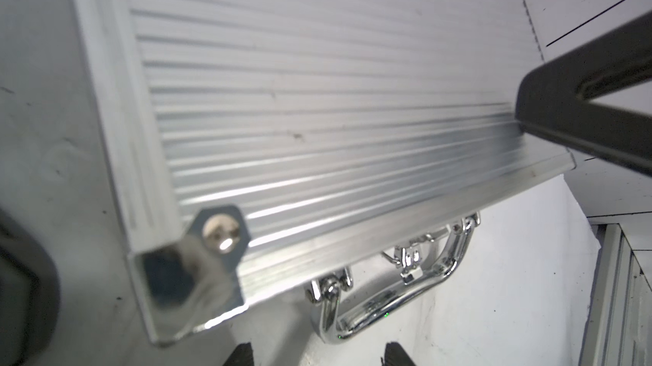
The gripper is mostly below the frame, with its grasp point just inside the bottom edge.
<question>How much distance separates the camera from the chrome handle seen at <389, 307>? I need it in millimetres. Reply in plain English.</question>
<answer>Somewhere near 137 millimetres.</answer>
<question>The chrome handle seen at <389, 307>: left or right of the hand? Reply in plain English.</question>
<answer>That's right.</answer>
